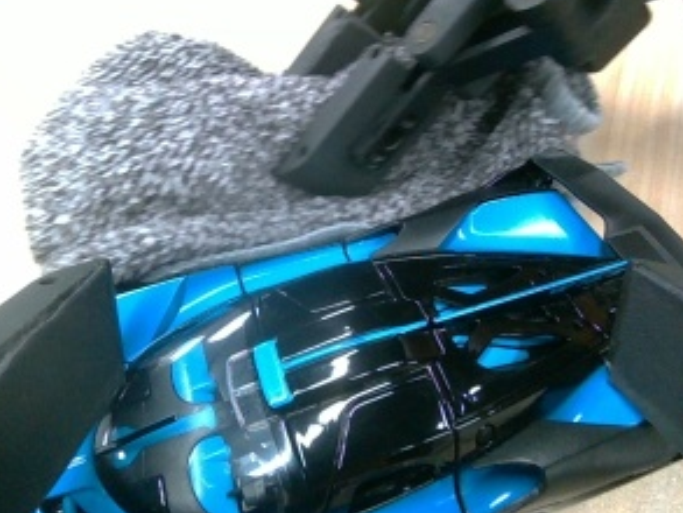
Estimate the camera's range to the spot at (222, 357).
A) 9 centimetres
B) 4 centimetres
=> A)
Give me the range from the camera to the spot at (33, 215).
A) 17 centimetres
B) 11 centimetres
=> B)
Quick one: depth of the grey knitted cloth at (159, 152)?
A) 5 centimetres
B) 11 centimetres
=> B)
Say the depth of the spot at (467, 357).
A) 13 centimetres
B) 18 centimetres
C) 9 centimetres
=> C)
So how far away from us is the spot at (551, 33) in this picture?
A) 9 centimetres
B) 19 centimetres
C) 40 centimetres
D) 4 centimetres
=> A)
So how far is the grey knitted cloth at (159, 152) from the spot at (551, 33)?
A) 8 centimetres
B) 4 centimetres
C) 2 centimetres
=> A)
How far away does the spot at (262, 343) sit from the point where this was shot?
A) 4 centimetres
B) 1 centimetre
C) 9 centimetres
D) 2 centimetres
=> C)
